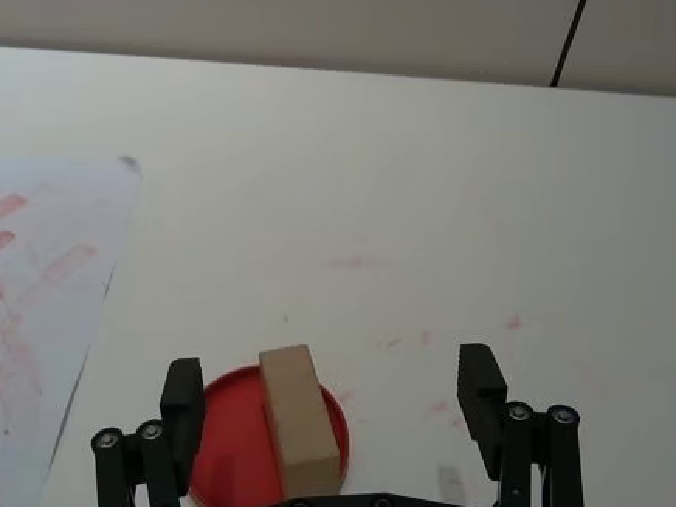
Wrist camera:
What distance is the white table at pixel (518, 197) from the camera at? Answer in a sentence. It's roughly 13.7 inches from the lens.
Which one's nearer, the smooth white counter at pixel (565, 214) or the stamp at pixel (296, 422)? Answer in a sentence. The stamp is nearer the lens.
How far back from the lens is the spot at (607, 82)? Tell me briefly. Roughly 16.5 inches from the viewpoint.
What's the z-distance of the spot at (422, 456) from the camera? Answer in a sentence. It's roughly 9.6 inches from the lens.
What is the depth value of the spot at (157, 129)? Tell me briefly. Roughly 14.5 inches from the viewpoint.
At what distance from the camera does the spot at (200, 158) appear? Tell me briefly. Estimated at 13.9 inches.
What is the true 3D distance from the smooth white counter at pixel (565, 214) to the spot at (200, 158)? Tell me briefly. Around 8.2 inches, point to point.
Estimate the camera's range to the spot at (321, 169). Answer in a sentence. It's 13.9 inches away.
